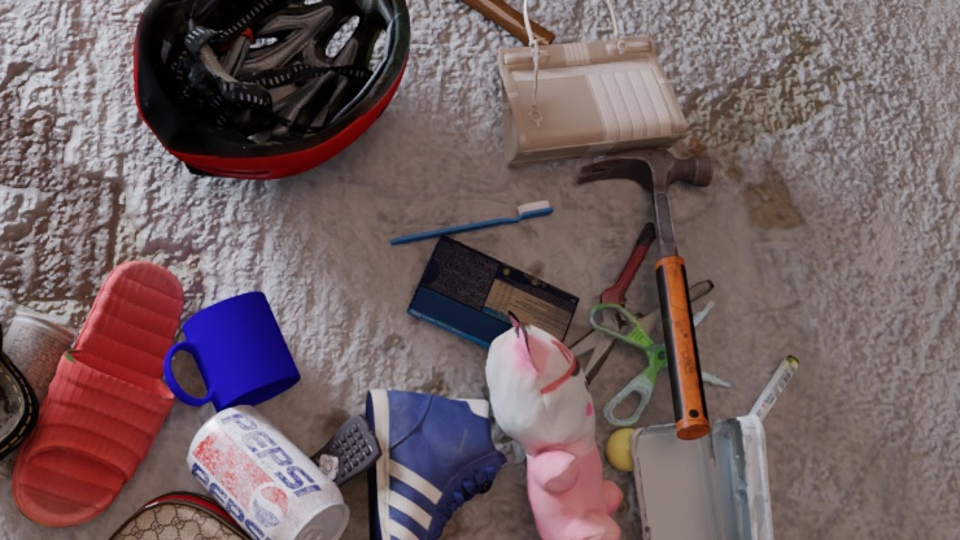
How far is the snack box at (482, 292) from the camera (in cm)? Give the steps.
Opposite edges: (424, 270), (566, 336)
True span parallel to the image plane ~ 15.1 cm
Span in pixels = sqrt((566 - 424)**2 + (336 - 270)**2) = 157 px
Focal length ~ 1190 px
Distance = focal length * true span / span in pixels = 1190 * 15.1 / 157 = 114.5 cm
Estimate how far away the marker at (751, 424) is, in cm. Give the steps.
Opposite edges: (787, 355), (751, 470)
True span parallel to the image plane ~ 11.7 cm
Span in pixels = sqrt((787 - 751)**2 + (470 - 355)**2) = 121 px
Distance = focal length * true span / span in pixels = 1190 * 11.7 / 121 = 115.1 cm
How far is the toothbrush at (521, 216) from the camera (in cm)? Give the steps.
Opposite edges: (390, 243), (552, 206)
True span parallel to the image plane ~ 16.4 cm
Span in pixels = sqrt((552 - 390)**2 + (243 - 206)**2) = 166 px
Distance = focal length * true span / span in pixels = 1190 * 16.4 / 166 = 117.6 cm
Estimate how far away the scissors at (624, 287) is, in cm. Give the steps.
Opposite edges: (650, 221), (586, 382)
True span parallel to the image plane ~ 16.9 cm
Span in pixels = sqrt((650 - 586)**2 + (382 - 221)**2) = 173 px
Distance = focal length * true span / span in pixels = 1190 * 16.9 / 173 = 116.2 cm
